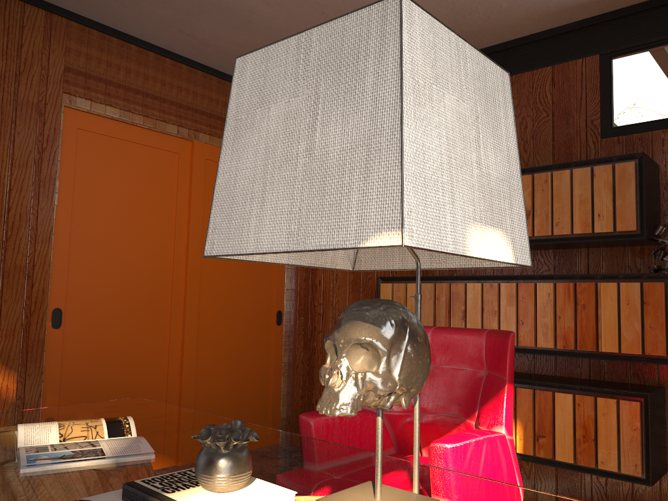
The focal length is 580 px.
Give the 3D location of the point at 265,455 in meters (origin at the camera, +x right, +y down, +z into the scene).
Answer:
(-0.18, 0.54, 1.52)

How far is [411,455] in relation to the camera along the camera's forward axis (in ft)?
7.24

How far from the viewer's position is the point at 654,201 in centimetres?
270

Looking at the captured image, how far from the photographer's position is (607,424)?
2.56 metres

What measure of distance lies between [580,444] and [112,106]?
119 inches

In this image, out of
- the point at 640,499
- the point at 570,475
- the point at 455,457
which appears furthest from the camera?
the point at 570,475

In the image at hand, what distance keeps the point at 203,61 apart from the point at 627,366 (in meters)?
3.05

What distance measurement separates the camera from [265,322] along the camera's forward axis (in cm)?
418

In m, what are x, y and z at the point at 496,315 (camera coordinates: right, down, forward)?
(0.82, 0.33, 2.94)

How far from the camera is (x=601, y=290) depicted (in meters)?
2.62

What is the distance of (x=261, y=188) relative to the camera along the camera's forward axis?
71cm

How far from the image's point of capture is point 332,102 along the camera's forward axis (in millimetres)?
653

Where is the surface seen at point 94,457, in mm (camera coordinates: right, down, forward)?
(-577, 500, 1397)

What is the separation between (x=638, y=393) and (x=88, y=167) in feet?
9.86

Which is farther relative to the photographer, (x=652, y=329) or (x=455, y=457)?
(x=652, y=329)

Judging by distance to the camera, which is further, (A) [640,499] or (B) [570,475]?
(B) [570,475]

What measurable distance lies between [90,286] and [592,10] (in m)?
3.07

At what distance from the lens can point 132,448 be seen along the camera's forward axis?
1.48 m

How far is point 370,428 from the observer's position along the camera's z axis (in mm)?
2145

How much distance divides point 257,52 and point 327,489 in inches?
36.4

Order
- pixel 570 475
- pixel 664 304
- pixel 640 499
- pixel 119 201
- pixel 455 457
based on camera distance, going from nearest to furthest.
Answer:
1. pixel 455 457
2. pixel 664 304
3. pixel 640 499
4. pixel 570 475
5. pixel 119 201

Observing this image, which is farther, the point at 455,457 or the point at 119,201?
the point at 119,201

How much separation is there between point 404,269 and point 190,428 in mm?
1175
